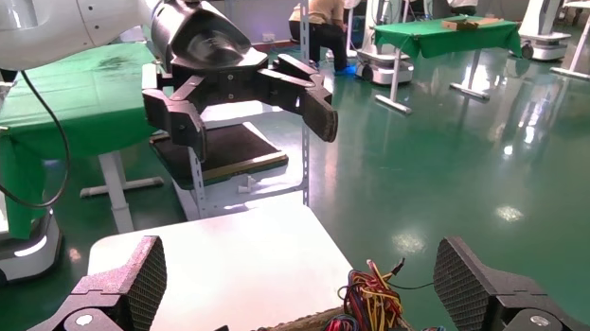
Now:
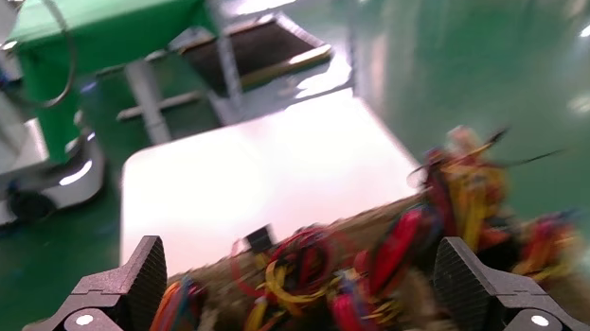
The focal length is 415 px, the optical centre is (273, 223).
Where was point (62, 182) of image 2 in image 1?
[15, 255]
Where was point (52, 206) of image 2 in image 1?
[0, 279]
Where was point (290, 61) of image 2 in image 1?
[251, 161]
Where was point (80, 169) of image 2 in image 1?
[36, 243]
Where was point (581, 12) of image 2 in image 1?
[501, 137]
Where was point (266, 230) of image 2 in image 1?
[223, 330]
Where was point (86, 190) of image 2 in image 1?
[38, 264]
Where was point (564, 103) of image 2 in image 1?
[487, 215]
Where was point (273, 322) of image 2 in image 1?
out of view
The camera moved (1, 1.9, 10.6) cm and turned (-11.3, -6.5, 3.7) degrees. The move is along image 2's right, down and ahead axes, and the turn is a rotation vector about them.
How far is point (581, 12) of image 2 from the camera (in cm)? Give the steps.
Same point in image 1: (501, 137)
Lens distortion: small
Corrected for the turn = (501, 137) rotated by (11.3, 6.5, -3.7) degrees = (576, 17)
Parallax in x = 576 - 581 = -5 px, too small to triangulate
Depth: about 272.2 cm
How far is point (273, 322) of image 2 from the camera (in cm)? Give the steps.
Same point in image 1: out of view, so can't triangulate
Depth: about 33.3 cm
